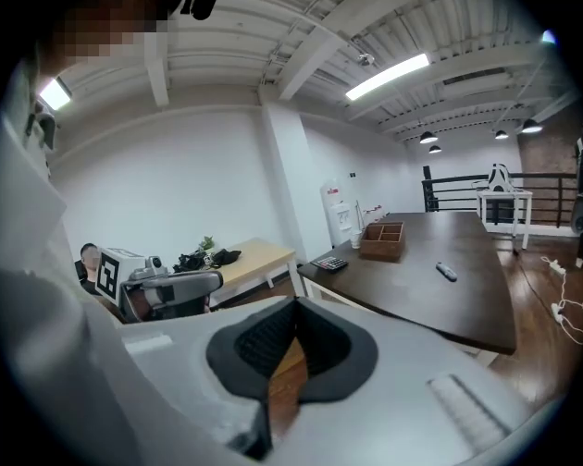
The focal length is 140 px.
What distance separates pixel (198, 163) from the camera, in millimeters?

1437 mm

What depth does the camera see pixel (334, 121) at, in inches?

95.6 in

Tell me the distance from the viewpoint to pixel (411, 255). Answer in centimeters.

49.4 cm

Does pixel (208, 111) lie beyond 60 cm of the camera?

yep

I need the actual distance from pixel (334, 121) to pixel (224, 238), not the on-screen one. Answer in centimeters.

311.0 cm

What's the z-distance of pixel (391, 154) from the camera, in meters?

3.852 m

